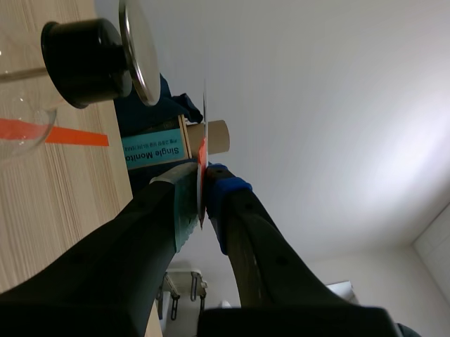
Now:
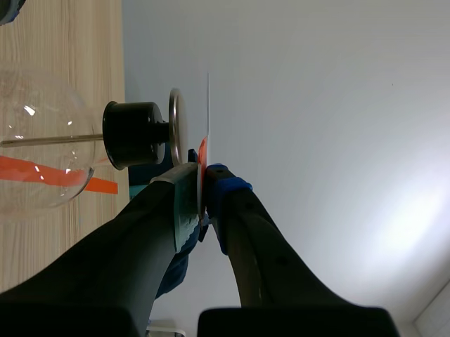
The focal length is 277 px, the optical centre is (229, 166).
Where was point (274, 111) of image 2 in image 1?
[268, 45]
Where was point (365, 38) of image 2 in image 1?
out of view
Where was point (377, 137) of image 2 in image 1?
[380, 64]
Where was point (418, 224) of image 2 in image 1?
[420, 152]
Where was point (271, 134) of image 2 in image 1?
[266, 70]
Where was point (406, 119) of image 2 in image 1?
[412, 39]
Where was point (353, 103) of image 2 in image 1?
[354, 27]
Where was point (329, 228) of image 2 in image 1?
[331, 163]
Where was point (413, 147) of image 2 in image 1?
[418, 71]
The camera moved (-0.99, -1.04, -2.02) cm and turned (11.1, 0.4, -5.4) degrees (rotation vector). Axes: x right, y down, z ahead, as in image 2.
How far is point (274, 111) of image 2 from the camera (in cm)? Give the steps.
Match in image 1: (268, 45)
Lens distortion: small
Corrected for the turn = (268, 45) rotated by (-11.1, -0.4, 5.4) degrees = (272, 108)
Disparity in y = 108 - 111 = -3 px, too small to triangulate
Depth by eye ≈ 100.5 cm
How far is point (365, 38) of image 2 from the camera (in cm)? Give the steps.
Match in image 1: out of view, so can't triangulate
Depth by eye ≈ 87.7 cm
